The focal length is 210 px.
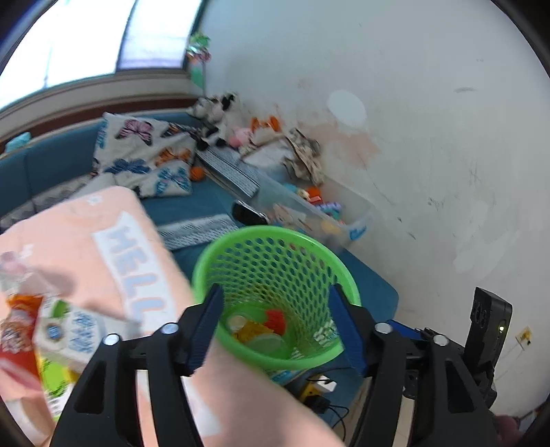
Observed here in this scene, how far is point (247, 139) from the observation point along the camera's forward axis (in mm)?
1023

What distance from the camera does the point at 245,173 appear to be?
97.3cm

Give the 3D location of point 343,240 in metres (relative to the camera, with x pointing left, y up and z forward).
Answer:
(-0.250, -0.025, 0.732)

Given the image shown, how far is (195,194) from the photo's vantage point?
101.7 centimetres

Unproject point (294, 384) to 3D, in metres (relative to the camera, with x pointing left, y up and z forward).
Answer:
(-0.052, -0.392, 0.448)

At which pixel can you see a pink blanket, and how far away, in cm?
(113, 261), 26.6 cm

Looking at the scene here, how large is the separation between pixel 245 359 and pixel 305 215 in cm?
56.7

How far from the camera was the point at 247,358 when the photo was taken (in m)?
0.216

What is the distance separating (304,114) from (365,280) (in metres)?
0.808

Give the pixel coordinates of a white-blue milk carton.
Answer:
[72,337]

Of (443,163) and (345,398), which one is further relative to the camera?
(443,163)

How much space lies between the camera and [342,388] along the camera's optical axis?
1.445 ft

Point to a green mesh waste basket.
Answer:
(275,292)

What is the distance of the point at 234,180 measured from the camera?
1000 mm

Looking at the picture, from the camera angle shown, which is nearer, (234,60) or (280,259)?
(280,259)

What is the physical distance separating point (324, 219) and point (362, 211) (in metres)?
0.310

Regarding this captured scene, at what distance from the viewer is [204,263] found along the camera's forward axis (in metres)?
0.301

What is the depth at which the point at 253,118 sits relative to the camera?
1027 mm

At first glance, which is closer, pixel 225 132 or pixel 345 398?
pixel 345 398

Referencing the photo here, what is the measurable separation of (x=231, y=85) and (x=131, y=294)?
4.505 ft

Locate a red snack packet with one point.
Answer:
(17, 330)
